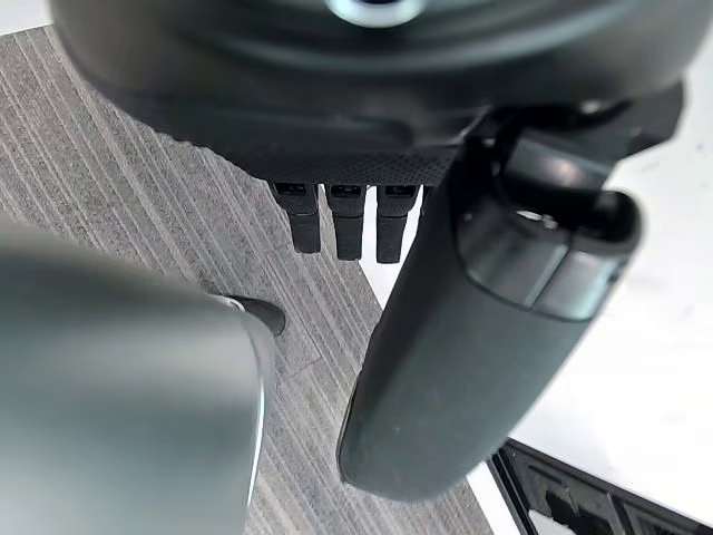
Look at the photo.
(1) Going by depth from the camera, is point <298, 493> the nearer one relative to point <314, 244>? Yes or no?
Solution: No
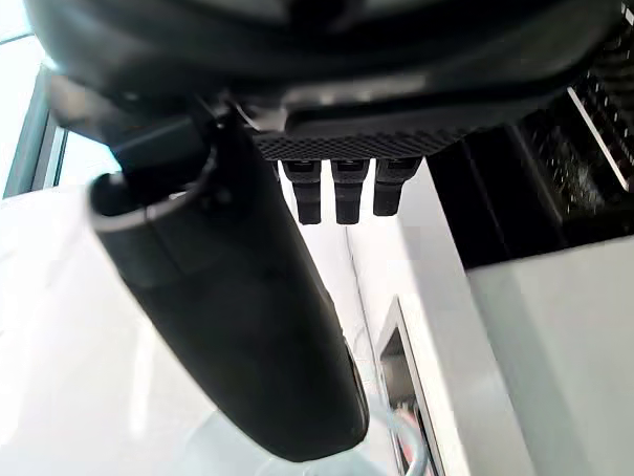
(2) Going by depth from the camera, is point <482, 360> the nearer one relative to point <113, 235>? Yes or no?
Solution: No
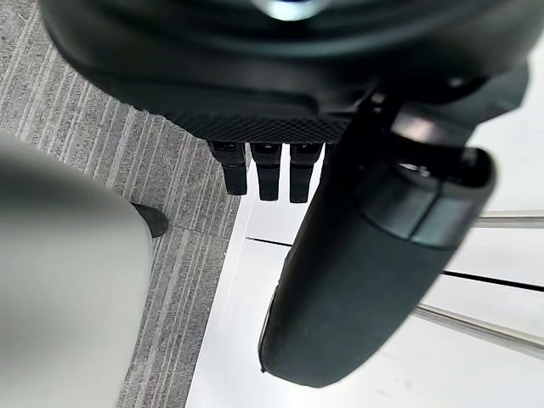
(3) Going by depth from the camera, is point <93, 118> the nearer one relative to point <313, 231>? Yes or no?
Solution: No
